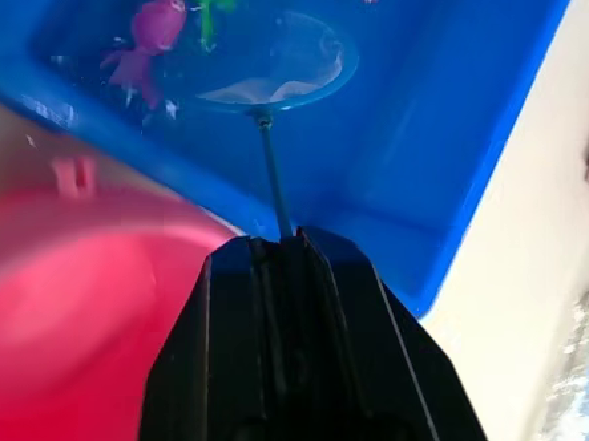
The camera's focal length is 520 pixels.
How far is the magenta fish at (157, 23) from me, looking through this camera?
Its depth is about 17.5 centimetres.
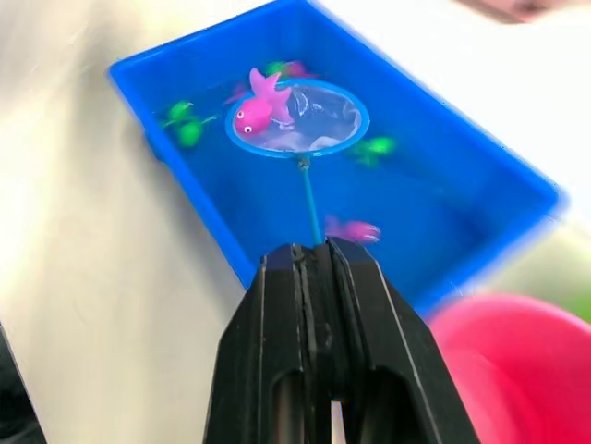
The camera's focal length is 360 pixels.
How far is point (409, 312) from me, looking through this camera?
Its depth is about 6.4 centimetres.
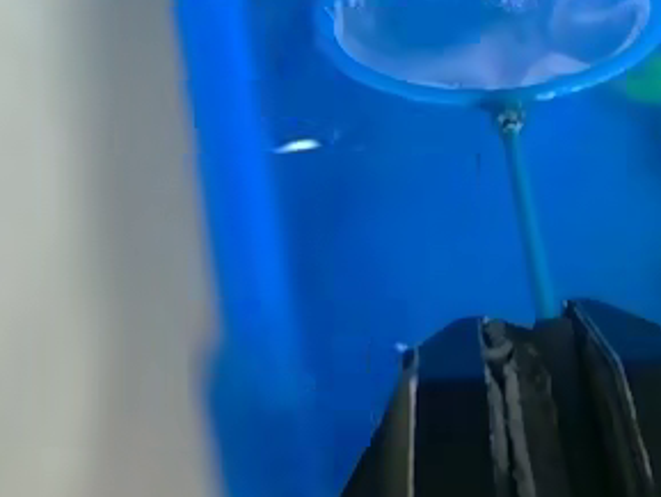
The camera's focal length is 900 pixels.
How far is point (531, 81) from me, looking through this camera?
Its depth is about 18.7 centimetres.
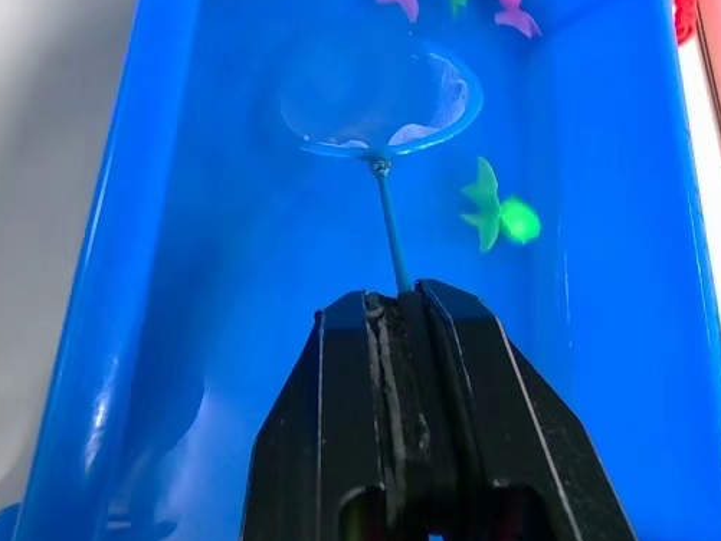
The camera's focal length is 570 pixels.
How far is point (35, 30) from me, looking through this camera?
Its depth is about 17.4 centimetres.
